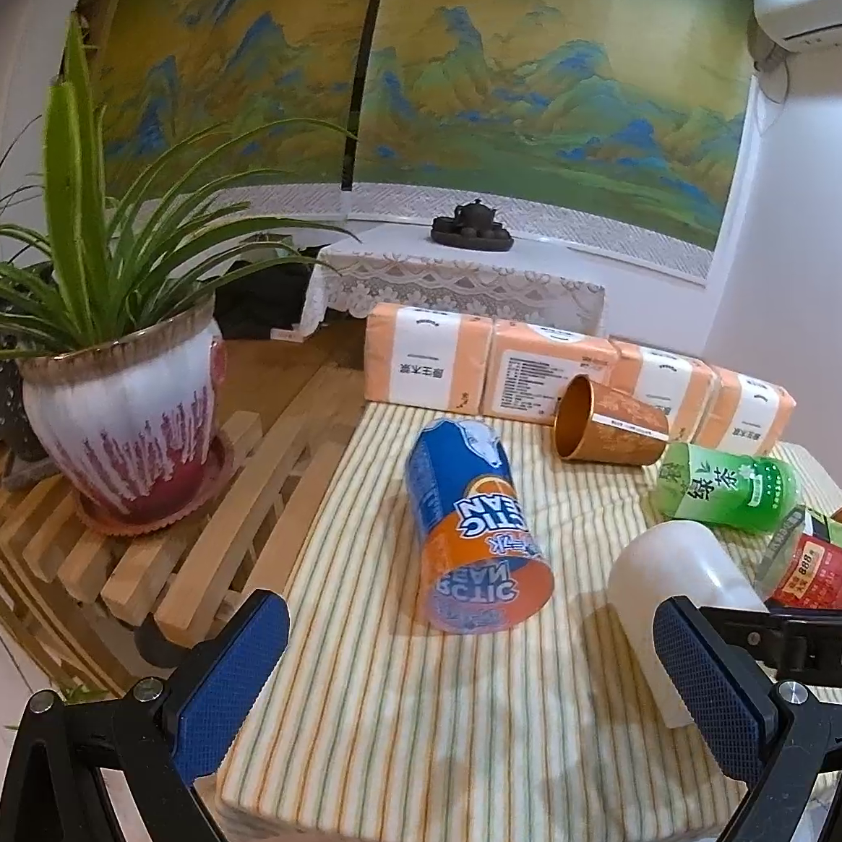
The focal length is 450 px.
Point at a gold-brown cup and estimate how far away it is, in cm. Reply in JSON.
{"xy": [600, 425], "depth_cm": 34.1}
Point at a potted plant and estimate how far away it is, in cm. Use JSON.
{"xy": [118, 356], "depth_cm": 18.1}
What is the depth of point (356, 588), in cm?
24.4
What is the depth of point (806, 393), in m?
1.10
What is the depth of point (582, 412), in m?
0.37
